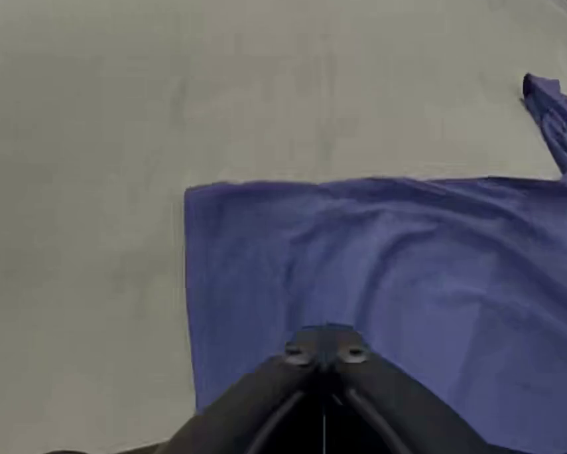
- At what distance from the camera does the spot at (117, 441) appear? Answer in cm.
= 19.8
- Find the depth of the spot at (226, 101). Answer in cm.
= 37.0
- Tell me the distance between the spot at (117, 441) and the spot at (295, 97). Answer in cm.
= 34.8
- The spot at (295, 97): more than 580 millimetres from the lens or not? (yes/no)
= No.
